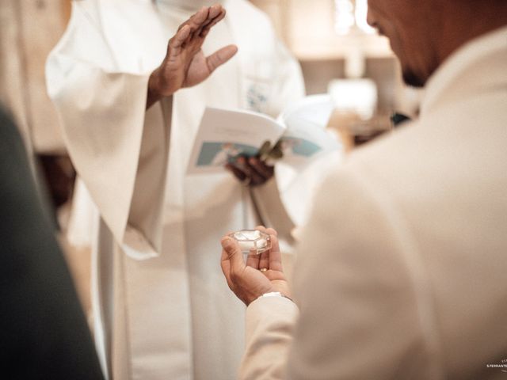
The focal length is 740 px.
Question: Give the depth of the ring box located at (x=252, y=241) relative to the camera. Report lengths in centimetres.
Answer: Roughly 114.3 centimetres from the viewpoint.

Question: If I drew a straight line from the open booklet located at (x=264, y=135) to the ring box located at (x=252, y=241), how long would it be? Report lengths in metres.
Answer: Just about 0.384 metres.

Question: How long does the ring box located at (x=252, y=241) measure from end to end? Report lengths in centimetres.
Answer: It comes to about 6.5 centimetres.

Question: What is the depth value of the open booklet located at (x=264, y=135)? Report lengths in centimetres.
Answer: 147.8 centimetres or so.

